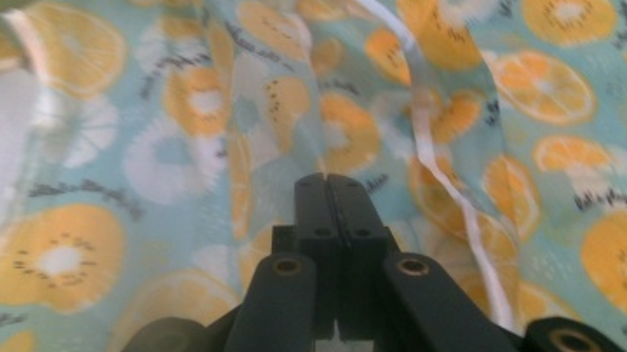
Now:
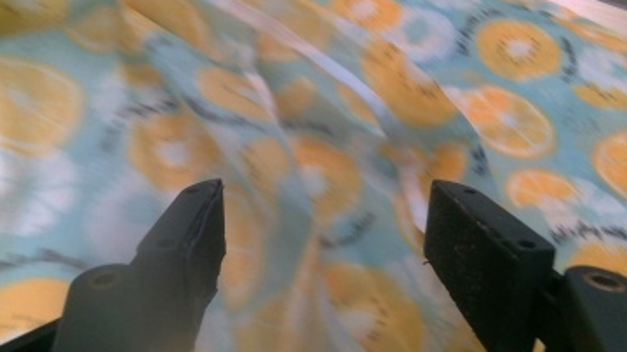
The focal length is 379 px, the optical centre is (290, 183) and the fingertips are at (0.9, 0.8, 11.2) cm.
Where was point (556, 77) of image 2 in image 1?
[607, 43]
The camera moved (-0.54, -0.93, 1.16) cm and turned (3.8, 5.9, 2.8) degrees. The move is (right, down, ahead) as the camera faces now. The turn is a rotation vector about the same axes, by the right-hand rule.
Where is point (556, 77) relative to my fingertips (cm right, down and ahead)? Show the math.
Match in image 1: (607, 43)
Lens distortion: small
Corrected for the turn = (607, 43) rotated by (-3.8, -5.9, -2.8) degrees = (534, 67)
Shift in x = 534 - 556 = -22 px
Pixels from centre = 534 - 290 = 244 px
Depth = (focal length * move right - pixels from centre * move ahead) / shift = (379 * (-0.54) - 244 * 1.16) / (-22) = (-204.66 - 283.04) / (-22) = -487.7 / (-22) = 22.2 cm
Right of the camera = (x - centre x) * depth / focal length = (556 - 290) * 22.2 / 379 = 15.6 cm
Down from the camera = (y - centre y) * depth / focal length = (77 - 183) * 22.2 / 379 = -6.2 cm
Offset = (right, down, depth) - fingertips = (15.6, -6.2, 22.2) - (0.9, 0.8, 11.2) = (14.7, -7.0, 11.0) cm
Between the fingers? no
